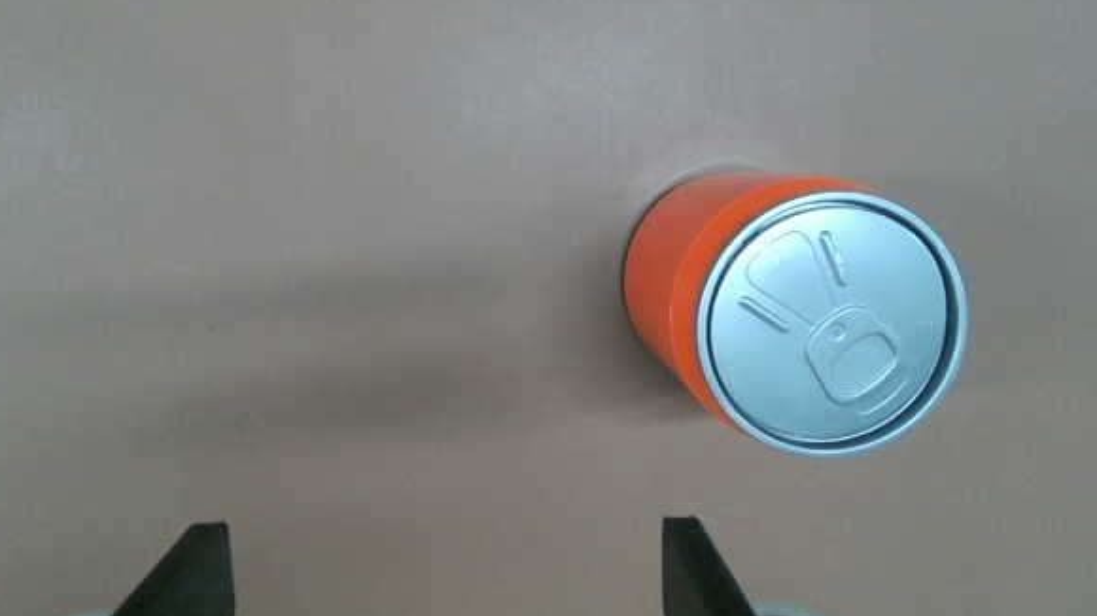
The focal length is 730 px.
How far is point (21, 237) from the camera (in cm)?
63.9
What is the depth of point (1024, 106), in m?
0.61
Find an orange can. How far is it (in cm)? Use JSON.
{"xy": [800, 299], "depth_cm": 43.5}
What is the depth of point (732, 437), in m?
0.66
